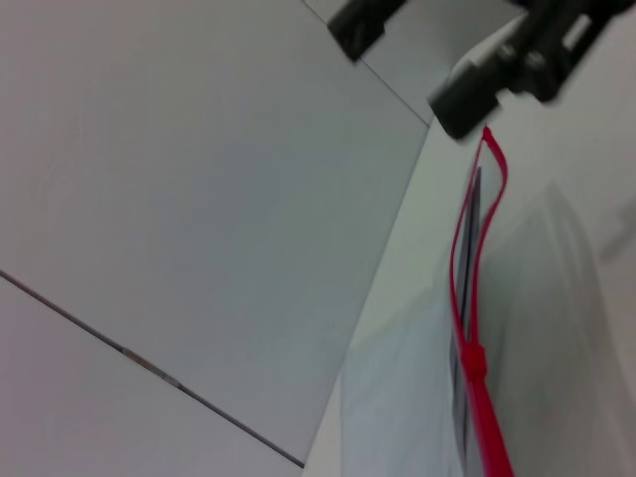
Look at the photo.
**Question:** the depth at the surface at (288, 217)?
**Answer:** 50.8 centimeters

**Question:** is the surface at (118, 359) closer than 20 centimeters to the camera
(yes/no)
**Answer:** no

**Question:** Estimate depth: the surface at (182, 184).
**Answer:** 45.1 centimeters

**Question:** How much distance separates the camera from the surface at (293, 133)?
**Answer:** 52.8 centimeters

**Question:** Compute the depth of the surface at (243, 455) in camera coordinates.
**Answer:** 43.6 centimeters

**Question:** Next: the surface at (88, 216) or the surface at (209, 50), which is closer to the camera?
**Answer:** the surface at (88, 216)

